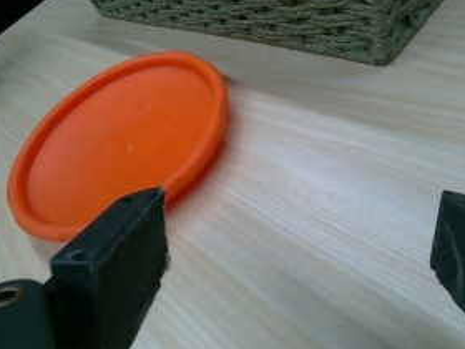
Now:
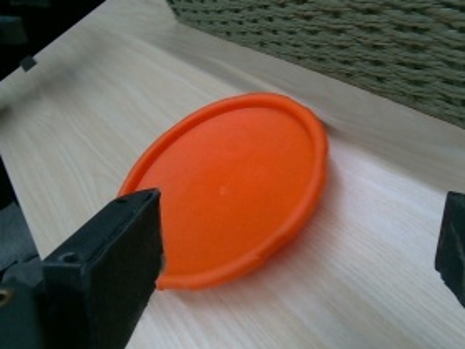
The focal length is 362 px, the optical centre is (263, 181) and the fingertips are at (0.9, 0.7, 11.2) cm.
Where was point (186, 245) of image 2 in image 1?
[89, 199]
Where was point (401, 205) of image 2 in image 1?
[291, 131]
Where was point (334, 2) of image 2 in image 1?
out of view
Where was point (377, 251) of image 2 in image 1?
[267, 173]
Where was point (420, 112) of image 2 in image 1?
[311, 53]
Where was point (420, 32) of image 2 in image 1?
out of view
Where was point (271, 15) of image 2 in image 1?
out of view
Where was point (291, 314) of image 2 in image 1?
[192, 248]
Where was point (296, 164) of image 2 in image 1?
[195, 111]
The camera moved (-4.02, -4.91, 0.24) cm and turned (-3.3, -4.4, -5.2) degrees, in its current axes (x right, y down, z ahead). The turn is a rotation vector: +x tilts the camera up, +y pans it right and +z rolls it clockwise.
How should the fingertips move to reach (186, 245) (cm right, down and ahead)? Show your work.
Same point in image 1: (89, 199)
Lens distortion: small
Corrected for the turn = (89, 199) rotated by (3.3, 4.4, 5.2) degrees = (122, 164)
Shift in y = 164 - 245 = -81 px
Pixels from centre = 164 - 181 = -17 px
Depth = (focal length * move down - pixels from centre * move ahead) / shift = (362 * (-4.91) - (-17) * 0.24) / (-81) = (-1777.42 - (-4.08)) / (-81) = -1773.34 / (-81) = 21.9 cm
Right of the camera = (x - centre x) * depth / focal length = (186 - 263) * 21.9 / 362 = -4.7 cm
Down from the camera = (y - centre y) * depth / focal length = (245 - 181) * 21.9 / 362 = 3.9 cm
Offset = (right, down, depth) - fingertips = (-4.7, 3.9, 21.9) - (0.9, 0.7, 11.2) = (-5.6, 3.2, 10.7) cm
Would the fingertips close on that exact spot? no
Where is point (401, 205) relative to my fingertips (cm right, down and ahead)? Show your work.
Same point in image 1: (291, 131)
Lens distortion: small
Corrected for the turn = (291, 131) rotated by (3.3, 4.4, 5.2) degrees = (325, 113)
Shift in y = 113 - 205 = -92 px
Pixels from centre = 113 - 181 = -68 px
Depth = (focal length * move down - pixels from centre * move ahead) / shift = (362 * (-4.91) - (-68) * 0.24) / (-92) = (-1777.42 - (-16.32)) / (-92) = -1761.1 / (-92) = 19.1 cm
Right of the camera = (x - centre x) * depth / focal length = (401 - 263) * 19.1 / 362 = 7.3 cm
Down from the camera = (y - centre y) * depth / focal length = (205 - 181) * 19.1 / 362 = 1.3 cm
Offset = (right, down, depth) - fingertips = (7.3, 1.3, 19.1) - (0.9, 0.7, 11.2) = (6.4, 0.6, 7.9) cm
Would the fingertips close on that exact spot? no
